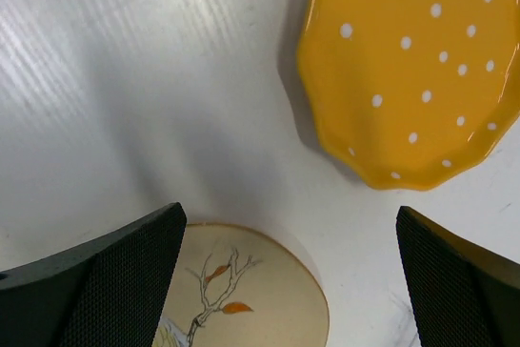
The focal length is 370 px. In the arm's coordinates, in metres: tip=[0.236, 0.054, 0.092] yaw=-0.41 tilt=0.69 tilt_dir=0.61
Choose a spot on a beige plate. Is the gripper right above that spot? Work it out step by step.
Beige plate: pixel (248, 316)
Spot straight below the gripper: (238, 155)
Offset right in the picture ≈ 0.001 m
Offset up in the picture ≈ -0.115 m
Picture right, in the arm's axes = (cos(yaw), sin(yaw)) = (cos(-0.41), sin(-0.41)) = (0.917, -0.399)
Picture up, in the arm's axes = (-sin(yaw), cos(yaw)) = (0.399, 0.917)
Move = offset right × picture right + offset up × picture up = 0.001 × (0.917, -0.399) + (-0.115) × (0.399, 0.917) = (-0.045, -0.106) m
New position = tip + move = (0.236, 0.054) + (-0.045, -0.106) = (0.191, -0.052) m
Distance to move = √((-0.045)² + (-0.106)²) = 0.115 m
Lined up (within 0.02 m)? 0.115 ≥ 0.02, so no
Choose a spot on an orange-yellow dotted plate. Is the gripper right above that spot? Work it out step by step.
Orange-yellow dotted plate: pixel (429, 58)
Spot straight below the gripper: (238, 155)
Offset right in the picture ≈ 0.128 m
Offset up in the picture ≈ 0.056 m
Picture right, in the arm's axes = (cos(yaw), sin(yaw)) = (cos(-0.41), sin(-0.41)) = (0.917, -0.399)
Picture up, in the arm's axes = (-sin(yaw), cos(yaw)) = (0.399, 0.917)
Move = offset right × picture right + offset up × picture up = 0.128 × (0.917, -0.399) + 0.056 × (0.399, 0.917) = (0.140, 0.000) m
New position = tip + move = (0.236, 0.054) + (0.140, 0.000) = (0.376, 0.054) m
Distance to move = √(0.140² + 0.000²) = 0.140 m
Lined up (within 0.02 m)? 0.140 ≥ 0.02, so no
